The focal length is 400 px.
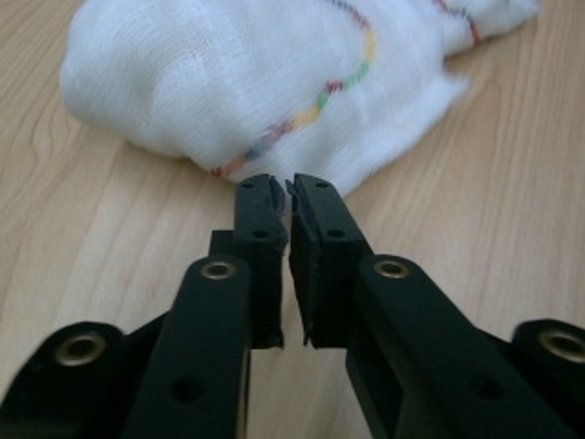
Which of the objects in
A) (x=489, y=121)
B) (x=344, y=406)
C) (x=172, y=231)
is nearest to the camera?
(x=344, y=406)

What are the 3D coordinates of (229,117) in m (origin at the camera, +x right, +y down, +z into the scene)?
(-0.020, -0.031, 0.121)

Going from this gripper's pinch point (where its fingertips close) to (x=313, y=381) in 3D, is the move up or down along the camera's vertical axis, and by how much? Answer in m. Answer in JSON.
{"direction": "down", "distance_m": 0.045}

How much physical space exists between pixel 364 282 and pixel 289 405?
2.24 inches

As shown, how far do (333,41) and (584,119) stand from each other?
99 millimetres

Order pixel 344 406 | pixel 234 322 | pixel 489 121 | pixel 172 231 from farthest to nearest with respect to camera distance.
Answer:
pixel 489 121 → pixel 172 231 → pixel 344 406 → pixel 234 322

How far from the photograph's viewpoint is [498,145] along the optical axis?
0.495 ft

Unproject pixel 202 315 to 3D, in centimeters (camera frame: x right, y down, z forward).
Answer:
(-1.5, 1.6, 6.4)

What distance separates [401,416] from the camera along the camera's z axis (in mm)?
63

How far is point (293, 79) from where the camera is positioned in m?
0.127

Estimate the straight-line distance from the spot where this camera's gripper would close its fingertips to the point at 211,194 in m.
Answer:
0.042

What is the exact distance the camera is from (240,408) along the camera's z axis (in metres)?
0.051

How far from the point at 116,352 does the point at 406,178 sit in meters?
0.115

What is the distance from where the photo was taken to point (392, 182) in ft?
0.473

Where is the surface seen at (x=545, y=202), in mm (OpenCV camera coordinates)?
(84, -6, 141)

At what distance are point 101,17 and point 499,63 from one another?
0.151 m

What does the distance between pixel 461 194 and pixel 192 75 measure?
0.098 metres

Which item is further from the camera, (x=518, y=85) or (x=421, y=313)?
(x=518, y=85)

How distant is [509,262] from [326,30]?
0.312ft

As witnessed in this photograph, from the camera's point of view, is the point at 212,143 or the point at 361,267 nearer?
the point at 361,267

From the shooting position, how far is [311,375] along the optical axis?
116 millimetres

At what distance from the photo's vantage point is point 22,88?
16.3 cm

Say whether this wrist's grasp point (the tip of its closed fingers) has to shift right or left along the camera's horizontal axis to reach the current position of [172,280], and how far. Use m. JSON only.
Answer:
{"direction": "left", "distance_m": 0.038}

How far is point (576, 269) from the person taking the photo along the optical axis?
0.131 metres

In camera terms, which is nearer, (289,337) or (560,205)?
(289,337)

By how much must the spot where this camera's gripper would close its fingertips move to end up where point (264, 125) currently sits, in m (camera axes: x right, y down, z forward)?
(-0.008, -0.030, 0.008)

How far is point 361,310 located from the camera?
78 mm
